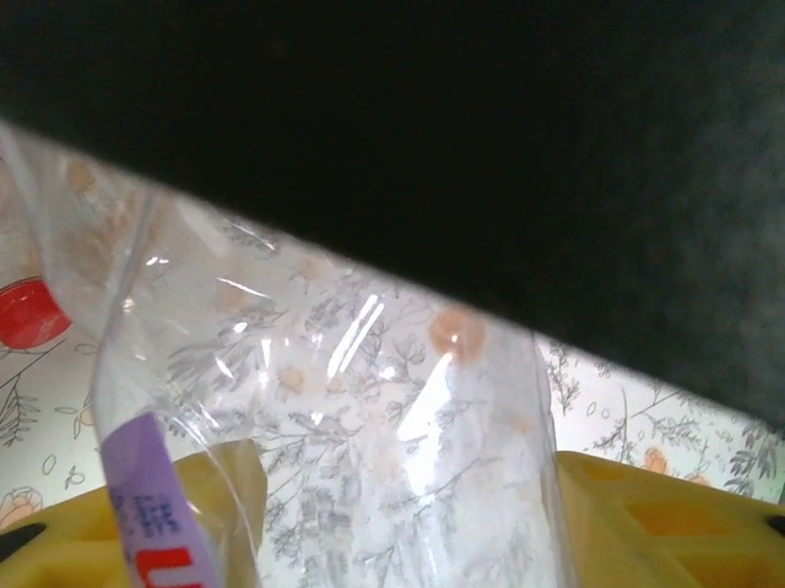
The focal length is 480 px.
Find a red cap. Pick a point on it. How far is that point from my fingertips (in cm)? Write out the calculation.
Where the fingertips would meet: pixel (405, 469), depth ~ 9.4 cm
Red cap: pixel (30, 311), depth ~ 20.1 cm
Ahead = object depth - fingertip depth = 20.1 - 9.4 = 10.7 cm
Right of the fingertips ~ -15.8 cm
Down from the fingertips ~ -2.7 cm
Distance = sqrt(ahead**2 + right**2 + down**2) = sqrt(10.7**2 + (-15.8)**2 + (-2.7)**2) = 19.3 cm
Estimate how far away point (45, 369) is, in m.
0.23
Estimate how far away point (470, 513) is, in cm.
27.0
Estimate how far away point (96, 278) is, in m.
0.25
